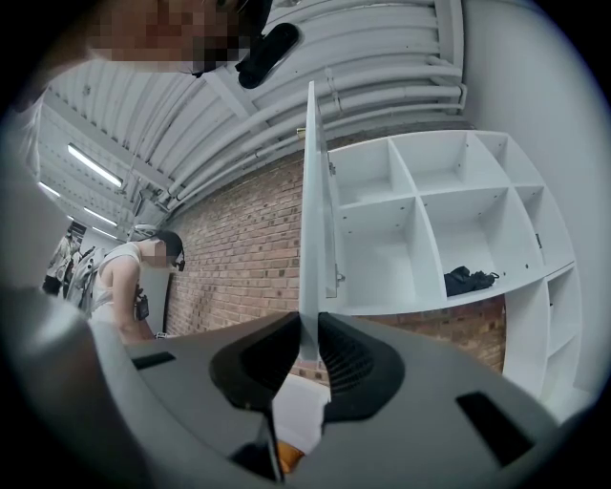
the cabinet door located at x=311, y=210 vs point x=364, y=292 closest	the cabinet door located at x=311, y=210
point x=242, y=189 range from camera	53.3 inches
farther item, point x=359, y=331 vs point x=183, y=287	point x=183, y=287
point x=300, y=181 depth value	41.1 inches
point x=313, y=344 observed depth	4.0 inches
distance between point x=359, y=331 and the cabinet door located at x=311, y=210	4.0 inches
point x=216, y=318 depth estimate	35.8 inches
